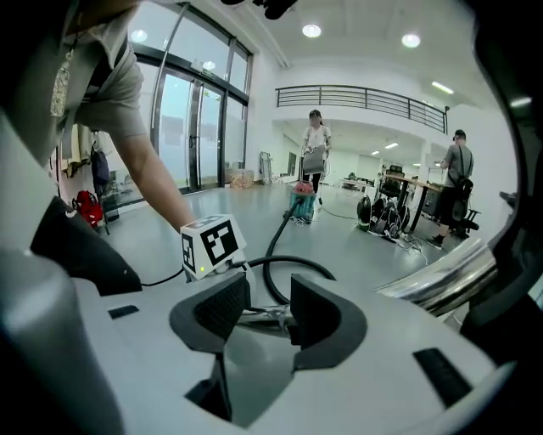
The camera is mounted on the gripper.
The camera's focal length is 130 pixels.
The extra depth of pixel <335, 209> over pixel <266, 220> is 2.4 ft.
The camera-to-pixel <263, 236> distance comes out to 3.7 ft.
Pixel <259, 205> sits 6.6 ft from the camera.
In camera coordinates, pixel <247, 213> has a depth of 5.3 ft.
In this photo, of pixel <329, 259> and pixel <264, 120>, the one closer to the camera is pixel <329, 259>.
